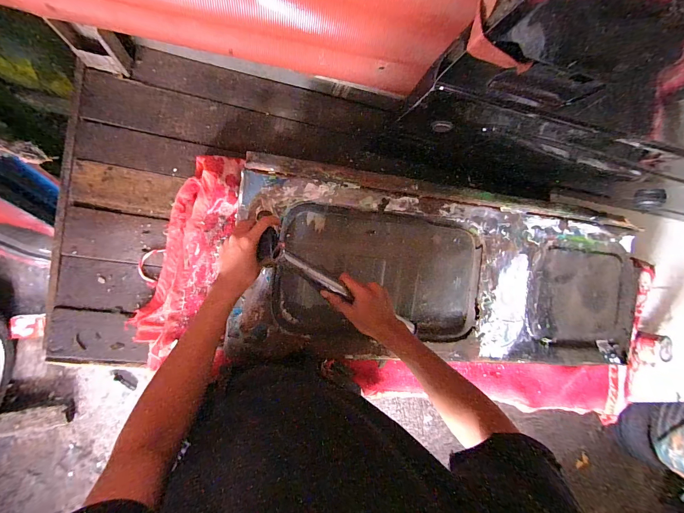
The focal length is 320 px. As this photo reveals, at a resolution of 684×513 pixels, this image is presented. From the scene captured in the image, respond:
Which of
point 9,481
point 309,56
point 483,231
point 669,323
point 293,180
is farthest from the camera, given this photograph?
point 9,481

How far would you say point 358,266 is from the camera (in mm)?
677

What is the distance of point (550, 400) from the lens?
0.842 metres

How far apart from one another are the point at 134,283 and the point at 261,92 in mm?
471

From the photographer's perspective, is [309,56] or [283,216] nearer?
[309,56]

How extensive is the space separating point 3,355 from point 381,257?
139.8 centimetres

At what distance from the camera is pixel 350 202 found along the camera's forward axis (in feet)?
2.103

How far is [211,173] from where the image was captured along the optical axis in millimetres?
596

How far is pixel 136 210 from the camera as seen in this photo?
0.623 m

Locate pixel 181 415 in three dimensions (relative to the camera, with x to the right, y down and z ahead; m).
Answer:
(-0.209, 0.208, 0.414)

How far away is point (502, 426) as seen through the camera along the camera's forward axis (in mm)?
444

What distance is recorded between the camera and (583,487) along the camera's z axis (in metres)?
1.703

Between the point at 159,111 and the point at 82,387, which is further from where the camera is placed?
the point at 82,387

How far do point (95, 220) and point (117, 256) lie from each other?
3.06 inches

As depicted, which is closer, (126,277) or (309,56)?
(309,56)

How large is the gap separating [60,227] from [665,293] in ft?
5.122

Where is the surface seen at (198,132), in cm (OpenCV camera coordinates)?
(-29.3, -25.2, 64.6)

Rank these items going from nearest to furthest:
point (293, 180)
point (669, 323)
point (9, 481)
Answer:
1. point (293, 180)
2. point (669, 323)
3. point (9, 481)

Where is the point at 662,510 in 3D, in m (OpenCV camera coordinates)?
(1.657, 1.317, 1.639)

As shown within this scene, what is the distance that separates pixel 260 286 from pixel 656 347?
1.074m

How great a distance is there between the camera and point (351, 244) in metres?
0.665

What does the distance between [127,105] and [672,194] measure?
1.545 meters

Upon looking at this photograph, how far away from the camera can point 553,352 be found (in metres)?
0.763
